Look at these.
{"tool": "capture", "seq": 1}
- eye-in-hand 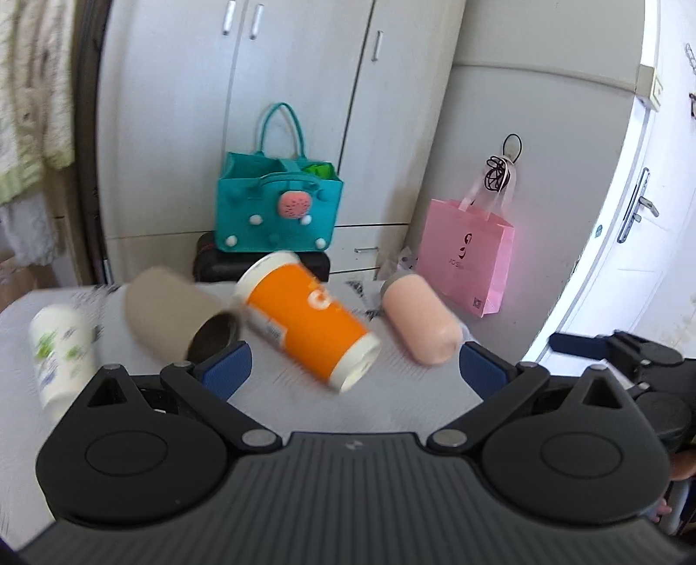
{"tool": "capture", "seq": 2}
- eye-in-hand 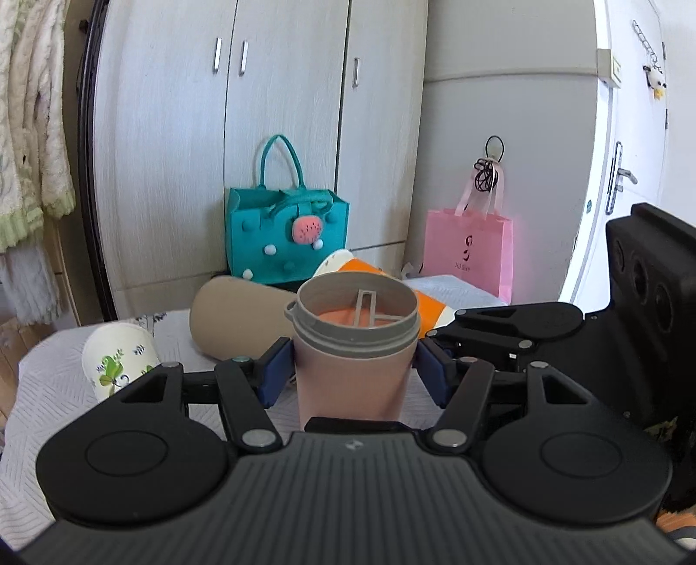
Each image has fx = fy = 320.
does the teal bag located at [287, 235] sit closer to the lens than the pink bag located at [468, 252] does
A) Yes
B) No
A) Yes
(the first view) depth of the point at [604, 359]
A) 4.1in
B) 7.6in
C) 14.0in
B) 7.6in
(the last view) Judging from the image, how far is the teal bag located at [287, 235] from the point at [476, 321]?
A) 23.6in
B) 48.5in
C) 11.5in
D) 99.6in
A) 23.6in
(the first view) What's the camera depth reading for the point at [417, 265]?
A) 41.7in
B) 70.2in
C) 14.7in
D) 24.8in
A) 41.7in
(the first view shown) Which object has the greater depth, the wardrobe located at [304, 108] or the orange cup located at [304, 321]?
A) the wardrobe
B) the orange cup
A) the wardrobe
